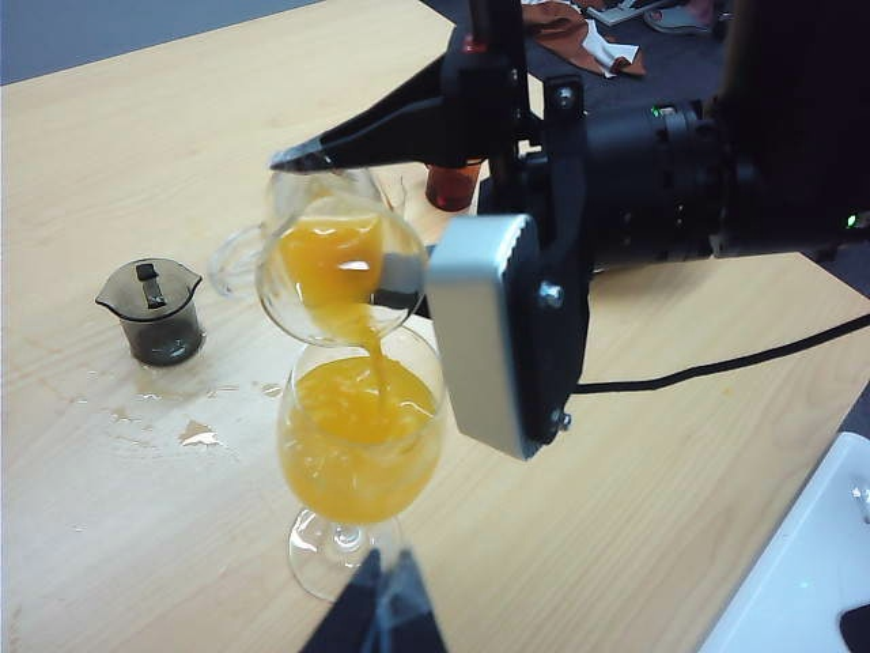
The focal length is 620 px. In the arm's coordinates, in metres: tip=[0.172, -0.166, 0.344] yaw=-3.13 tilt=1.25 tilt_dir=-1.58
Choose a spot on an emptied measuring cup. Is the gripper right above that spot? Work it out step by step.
Emptied measuring cup: at (150, 291)
Spot straight below the gripper: below the picture
Error right in the picture: about -0.197 m
Error up in the picture: about 0.296 m
Picture right, in the arm's axes = (cos(yaw), sin(yaw)) = (cos(-3.13), sin(-3.13)) = (-1.000, -0.012)
Picture up, in the arm's axes = (-sin(yaw), cos(yaw)) = (0.012, -1.000)
Move = error right * picture right + error up * picture up = -0.197 * (-1.000, -0.012) + 0.296 * (0.012, -1.000) = (0.201, -0.294) m
Target = tip + move = (0.172, -0.166) + (0.201, -0.294) = (0.373, -0.460) m
Distance to move = sqrt(0.201^2 + (-0.294)^2) = 0.356 m
Lined up (within 0.02 m)? 0.356 >= 0.02, so no
